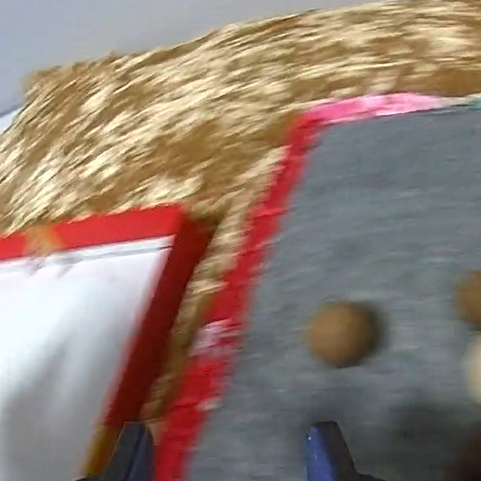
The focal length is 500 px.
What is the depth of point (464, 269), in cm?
16.9
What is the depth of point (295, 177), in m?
0.23
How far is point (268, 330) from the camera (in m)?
0.20
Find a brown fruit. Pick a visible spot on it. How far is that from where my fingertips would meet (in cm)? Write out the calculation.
Where the fingertips would meet: at (233, 452), depth ≈ 12.9 cm
Brown fruit: at (343, 328), depth ≈ 16.3 cm
Forward = object depth - fingertip depth = 16.3 - 12.9 = 3.4 cm
Right of the fingertips ≈ 3.7 cm
Down from the fingertips ≈ -3.2 cm
Straight-line distance = sqrt(forward^2 + right^2 + down^2) = sqrt(3.4^2 + 3.7^2 + (-3.2)^2) = 6.0 cm
